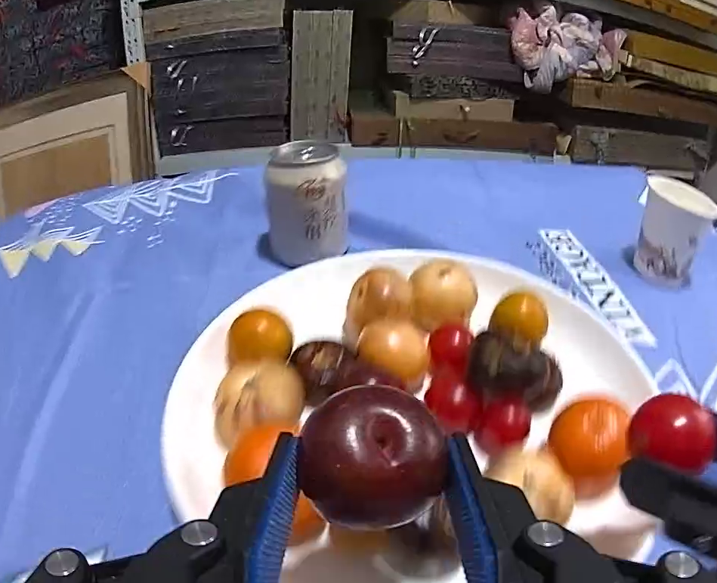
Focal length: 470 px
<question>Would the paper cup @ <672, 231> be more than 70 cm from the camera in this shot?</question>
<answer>No.</answer>
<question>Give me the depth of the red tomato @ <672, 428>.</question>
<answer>The depth is 11.1 cm.</answer>
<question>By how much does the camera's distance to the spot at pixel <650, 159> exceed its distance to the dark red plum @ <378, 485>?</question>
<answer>Around 114.4 cm, I think.</answer>
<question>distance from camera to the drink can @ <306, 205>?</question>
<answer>34.1 cm or so.</answer>
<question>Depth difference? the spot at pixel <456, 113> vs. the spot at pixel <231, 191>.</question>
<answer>Estimated 77.4 cm.</answer>
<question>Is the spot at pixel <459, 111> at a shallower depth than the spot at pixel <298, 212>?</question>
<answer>No.</answer>
